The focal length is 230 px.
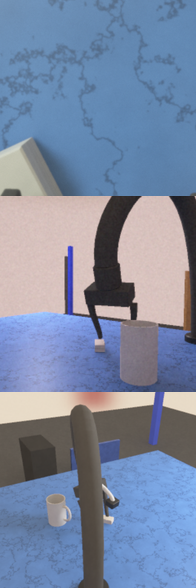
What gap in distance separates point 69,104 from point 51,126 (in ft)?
0.056

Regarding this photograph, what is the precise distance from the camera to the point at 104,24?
13.0 centimetres

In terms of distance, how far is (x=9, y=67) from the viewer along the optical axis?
0.135 meters

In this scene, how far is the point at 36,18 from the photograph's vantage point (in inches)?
5.18

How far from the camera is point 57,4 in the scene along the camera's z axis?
130 millimetres

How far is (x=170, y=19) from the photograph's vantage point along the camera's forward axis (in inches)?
5.04

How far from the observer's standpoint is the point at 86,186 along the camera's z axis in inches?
5.52

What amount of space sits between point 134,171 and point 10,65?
9.8 centimetres

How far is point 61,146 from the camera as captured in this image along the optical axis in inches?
5.45

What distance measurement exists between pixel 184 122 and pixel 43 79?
8.7cm

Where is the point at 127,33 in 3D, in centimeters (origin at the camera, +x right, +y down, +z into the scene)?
(1.7, -3.7, 13.0)

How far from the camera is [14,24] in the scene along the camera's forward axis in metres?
0.132

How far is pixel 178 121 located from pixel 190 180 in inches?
1.51

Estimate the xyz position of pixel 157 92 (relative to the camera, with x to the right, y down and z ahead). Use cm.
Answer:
(3.5, -0.3, 13.2)

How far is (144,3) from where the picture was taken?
128 millimetres

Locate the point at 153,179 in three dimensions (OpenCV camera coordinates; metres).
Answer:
(0.034, 0.050, 0.138)
